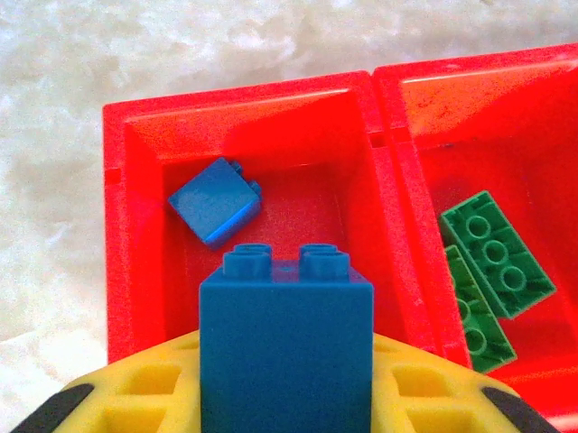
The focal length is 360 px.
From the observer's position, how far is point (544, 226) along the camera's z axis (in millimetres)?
213

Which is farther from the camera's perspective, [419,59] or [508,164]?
[419,59]

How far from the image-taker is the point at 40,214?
0.737 ft

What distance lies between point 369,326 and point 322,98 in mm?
120

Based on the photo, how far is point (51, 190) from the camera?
0.229 m

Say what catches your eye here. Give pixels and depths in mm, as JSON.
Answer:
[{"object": "blue lego", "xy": [286, 343], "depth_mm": 64}]

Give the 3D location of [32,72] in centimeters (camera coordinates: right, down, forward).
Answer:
(-17.8, -10.5, 25.0)

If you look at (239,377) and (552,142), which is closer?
(239,377)

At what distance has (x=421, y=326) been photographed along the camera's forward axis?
0.432ft

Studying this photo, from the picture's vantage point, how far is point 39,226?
0.223 m

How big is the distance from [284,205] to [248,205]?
3.7cm

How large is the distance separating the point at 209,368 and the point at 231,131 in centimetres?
13.1

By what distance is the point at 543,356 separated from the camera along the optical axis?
19.9cm

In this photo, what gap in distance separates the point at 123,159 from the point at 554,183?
0.757ft

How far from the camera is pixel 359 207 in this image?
176 millimetres

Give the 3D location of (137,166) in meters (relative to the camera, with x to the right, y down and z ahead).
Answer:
(-0.066, -0.024, 0.161)

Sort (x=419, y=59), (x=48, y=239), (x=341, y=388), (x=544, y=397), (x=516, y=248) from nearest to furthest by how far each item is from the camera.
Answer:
(x=341, y=388)
(x=544, y=397)
(x=516, y=248)
(x=48, y=239)
(x=419, y=59)

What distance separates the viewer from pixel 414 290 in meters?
0.135
